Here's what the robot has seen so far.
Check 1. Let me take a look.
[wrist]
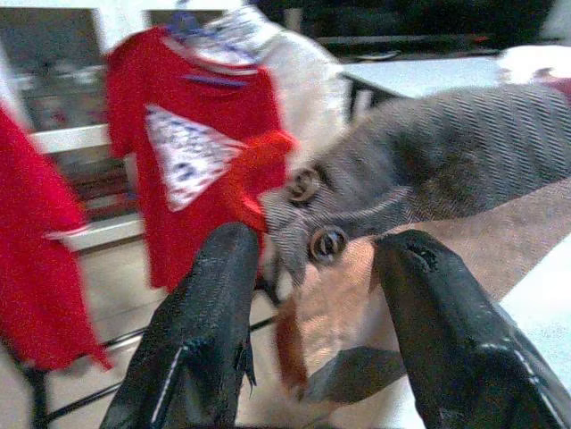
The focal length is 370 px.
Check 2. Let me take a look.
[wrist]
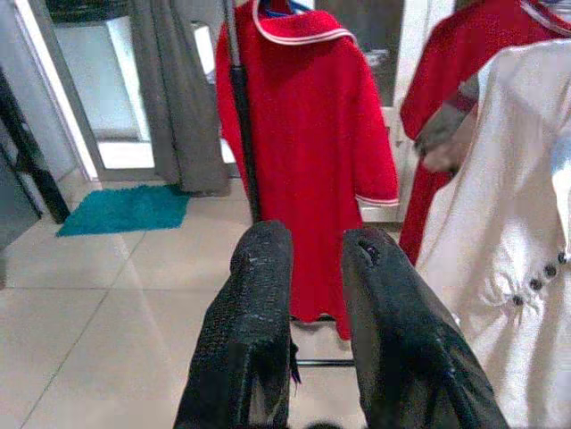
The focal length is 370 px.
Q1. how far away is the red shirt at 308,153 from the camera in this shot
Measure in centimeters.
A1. It's about 57.2 cm away.

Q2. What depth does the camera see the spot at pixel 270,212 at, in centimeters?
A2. About 71.1 cm from the camera.

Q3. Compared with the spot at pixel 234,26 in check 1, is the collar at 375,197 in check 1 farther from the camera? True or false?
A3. false

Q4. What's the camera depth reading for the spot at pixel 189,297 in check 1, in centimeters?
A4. It's 6.7 cm away.

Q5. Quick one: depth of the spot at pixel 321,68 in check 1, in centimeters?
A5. It's 64.9 cm away.

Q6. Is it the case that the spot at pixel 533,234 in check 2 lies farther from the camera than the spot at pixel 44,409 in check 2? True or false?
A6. false

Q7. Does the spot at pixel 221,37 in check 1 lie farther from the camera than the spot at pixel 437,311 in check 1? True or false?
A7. true

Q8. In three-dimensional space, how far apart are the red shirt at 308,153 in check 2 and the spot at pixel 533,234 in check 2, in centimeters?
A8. Around 33.1 cm, point to point.

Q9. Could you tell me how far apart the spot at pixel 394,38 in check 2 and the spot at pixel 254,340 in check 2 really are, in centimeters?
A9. They're about 111.1 cm apart.

